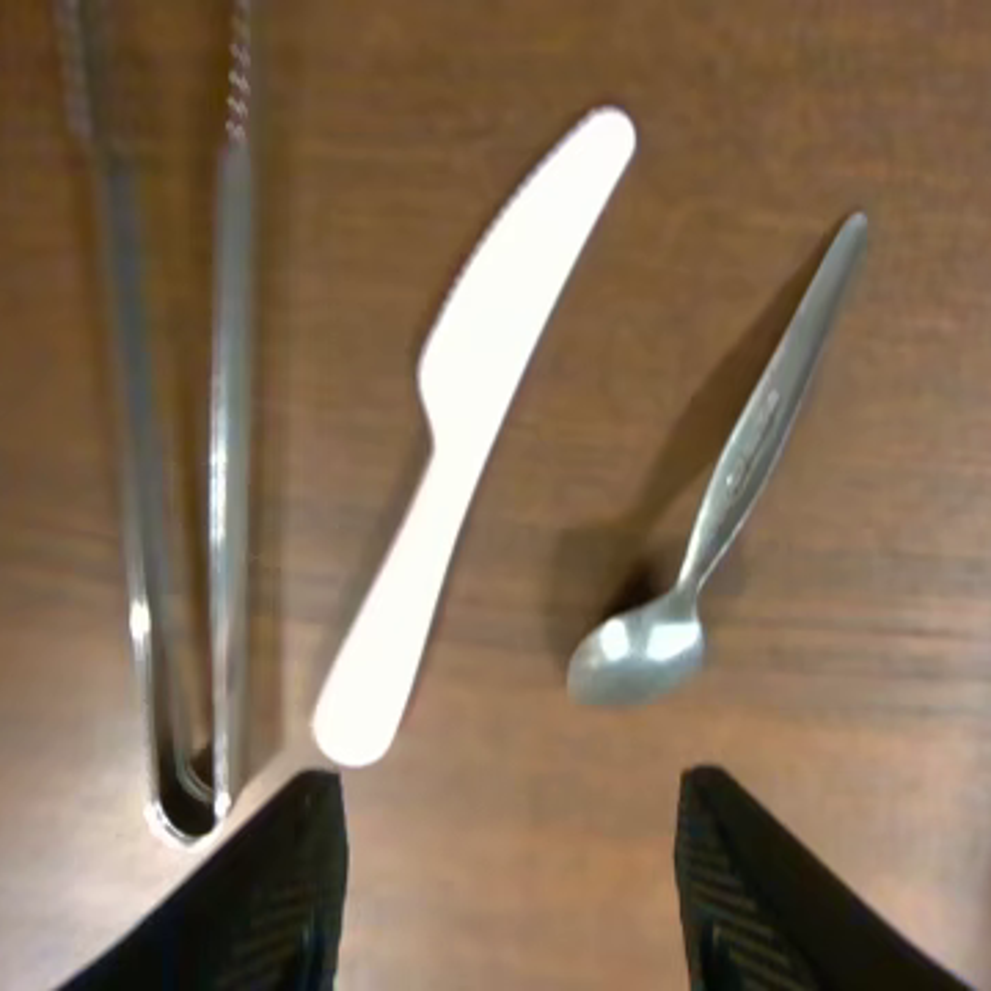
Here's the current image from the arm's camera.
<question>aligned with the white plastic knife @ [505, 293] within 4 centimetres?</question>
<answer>yep</answer>
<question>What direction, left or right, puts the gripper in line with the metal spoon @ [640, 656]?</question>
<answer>right</answer>
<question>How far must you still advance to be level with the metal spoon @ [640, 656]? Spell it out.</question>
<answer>eleven centimetres</answer>
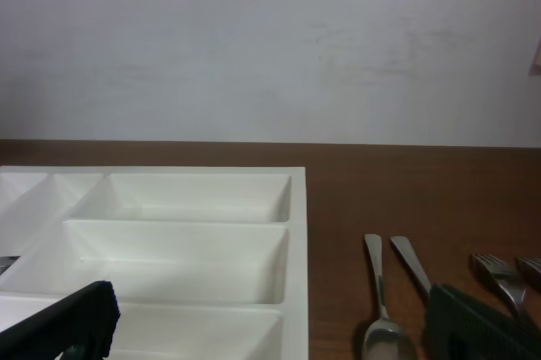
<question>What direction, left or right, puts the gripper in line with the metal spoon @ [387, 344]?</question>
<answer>right</answer>
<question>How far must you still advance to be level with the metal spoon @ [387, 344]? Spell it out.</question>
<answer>eleven centimetres</answer>
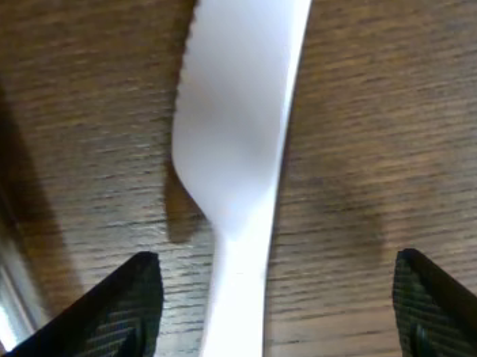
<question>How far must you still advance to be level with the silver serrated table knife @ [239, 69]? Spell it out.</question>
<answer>one centimetre</answer>
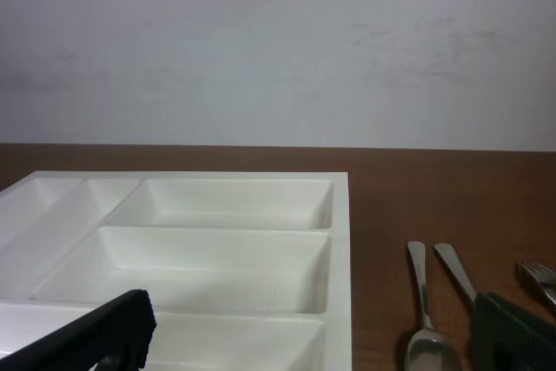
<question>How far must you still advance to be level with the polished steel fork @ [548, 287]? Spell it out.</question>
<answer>seventeen centimetres</answer>
